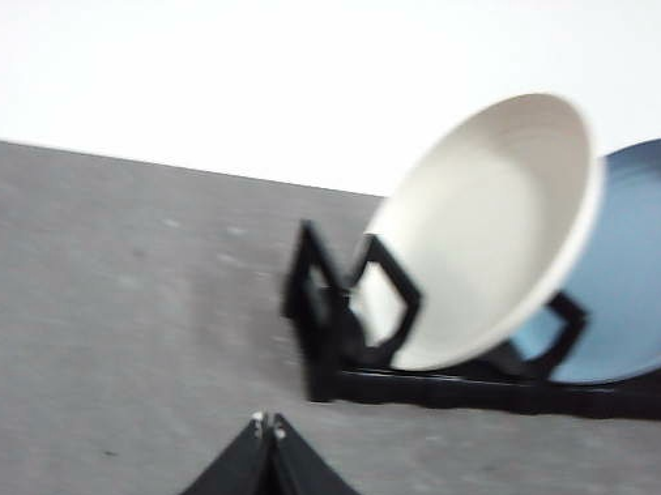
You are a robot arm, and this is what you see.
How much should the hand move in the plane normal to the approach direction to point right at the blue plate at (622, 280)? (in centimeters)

The gripper should go 25.8 centimeters right and 5.7 centimeters down.

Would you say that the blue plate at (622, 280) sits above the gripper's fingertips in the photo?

Yes.

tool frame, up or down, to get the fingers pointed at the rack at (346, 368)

In the gripper's frame, the vertical direction toward the rack at (346, 368) is down.

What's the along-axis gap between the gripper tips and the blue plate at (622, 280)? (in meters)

Estimated 0.302 meters.

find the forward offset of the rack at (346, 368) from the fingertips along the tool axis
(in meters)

About 0.233 meters along the axis.

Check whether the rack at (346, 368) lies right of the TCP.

Yes

